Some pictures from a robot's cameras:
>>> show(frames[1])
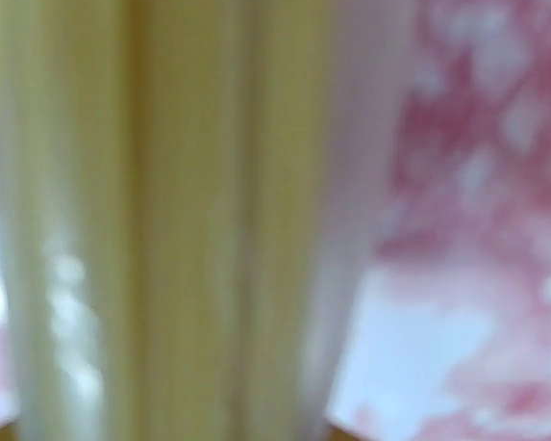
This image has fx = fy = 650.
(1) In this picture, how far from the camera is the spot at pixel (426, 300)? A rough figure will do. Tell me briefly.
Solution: Maybe 22 centimeters.
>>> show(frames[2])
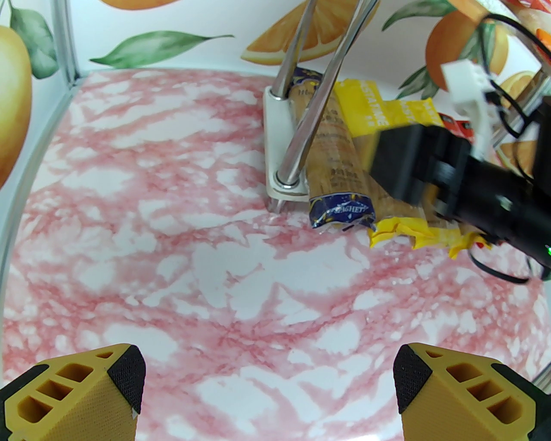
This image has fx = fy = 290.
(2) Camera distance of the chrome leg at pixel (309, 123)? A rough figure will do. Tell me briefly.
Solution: 24 centimeters from the camera.
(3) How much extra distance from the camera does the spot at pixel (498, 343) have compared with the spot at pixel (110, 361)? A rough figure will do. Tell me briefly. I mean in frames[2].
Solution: Just about 28 centimeters.
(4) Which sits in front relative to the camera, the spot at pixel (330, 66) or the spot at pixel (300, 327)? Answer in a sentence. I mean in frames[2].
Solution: The spot at pixel (330, 66) is nearer.
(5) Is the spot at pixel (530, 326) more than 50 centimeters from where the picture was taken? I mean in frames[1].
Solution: Nope.
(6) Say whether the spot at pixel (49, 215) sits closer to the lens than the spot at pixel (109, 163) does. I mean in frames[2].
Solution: Yep.
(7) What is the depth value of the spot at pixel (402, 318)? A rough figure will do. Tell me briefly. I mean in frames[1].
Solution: 22 centimeters from the camera.
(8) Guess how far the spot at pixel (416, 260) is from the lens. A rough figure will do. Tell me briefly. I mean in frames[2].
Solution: About 40 centimeters.
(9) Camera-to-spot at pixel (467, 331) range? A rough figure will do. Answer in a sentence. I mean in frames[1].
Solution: That's 22 centimeters.
